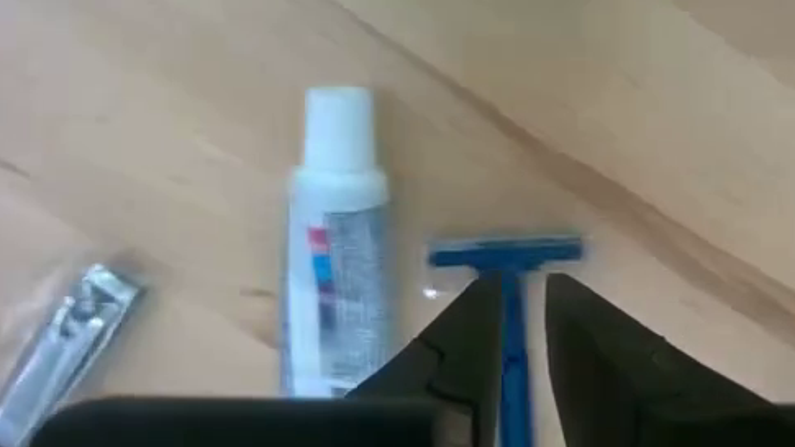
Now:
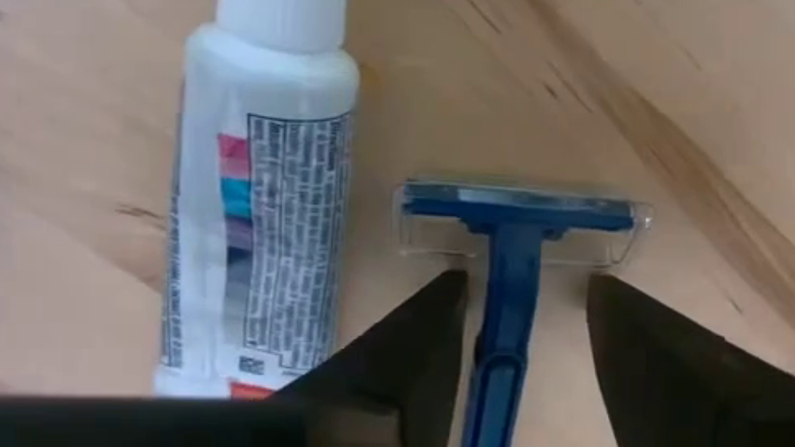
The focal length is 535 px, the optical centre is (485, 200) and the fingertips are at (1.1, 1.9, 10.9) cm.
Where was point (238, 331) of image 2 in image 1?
[329, 365]
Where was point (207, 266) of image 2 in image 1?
[307, 317]
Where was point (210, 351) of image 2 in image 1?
[313, 381]
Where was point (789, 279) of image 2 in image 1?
[726, 277]
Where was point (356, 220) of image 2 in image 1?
[400, 275]
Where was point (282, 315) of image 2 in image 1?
[358, 348]
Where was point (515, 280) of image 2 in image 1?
[510, 303]
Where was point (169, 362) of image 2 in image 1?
[287, 392]
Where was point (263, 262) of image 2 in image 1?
[343, 310]
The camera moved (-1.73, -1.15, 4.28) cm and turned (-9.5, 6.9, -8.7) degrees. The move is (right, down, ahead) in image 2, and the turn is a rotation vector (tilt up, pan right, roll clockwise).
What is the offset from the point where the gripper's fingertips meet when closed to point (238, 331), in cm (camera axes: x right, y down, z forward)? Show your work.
Match in image 1: (329, 365)
Lens distortion: small
With the camera's turn undone = (329, 365) rotated by (9.5, -6.9, 8.7) degrees = (246, 247)
Shift in y = 247 - 331 = -84 px
Pixels from centre = 247 - 200 = 47 px
Depth = (focal length · move down - pixels from centre · move ahead) / shift = (535 · (-1.15) - 47 · 4.28) / (-84) = (-615.25 - 201.16) / (-84) = -816.41 / (-84) = 9.7 cm
Right of the camera = (x - centre x) · depth / focal length = (238 - 485) · 9.7 / 535 = -4.5 cm
Down from the camera = (y - centre y) · depth / focal length = (331 - 200) · 9.7 / 535 = 2.4 cm
Offset = (right, down, depth) - fingertips = (-4.5, 2.4, 9.7) - (1.1, 1.9, 10.9) = (-5.6, 0.5, -1.2) cm
Between the fingers? no
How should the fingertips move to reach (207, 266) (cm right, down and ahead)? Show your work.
Match in image 1: (307, 317)
Lens distortion: small
With the camera's turn undone = (307, 317) rotated by (9.5, -6.9, 8.7) degrees = (227, 196)
Shift in y = 196 - 266 = -70 px
Pixels from centre = 196 - 200 = -4 px
Depth = (focal length · move down - pixels from centre · move ahead) / shift = (535 · (-1.15) - (-4) · 4.28) / (-70) = (-615.25 - (-17.12)) / (-70) = -598.13 / (-70) = 8.5 cm
Right of the camera = (x - centre x) · depth / focal length = (207 - 485) · 8.5 / 535 = -4.4 cm
Down from the camera = (y - centre y) · depth / focal length = (266 - 200) · 8.5 / 535 = 1.0 cm
Offset = (right, down, depth) - fingertips = (-4.4, 1.0, 8.5) - (1.1, 1.9, 10.9) = (-5.5, -0.9, -2.4) cm
Between the fingers? no
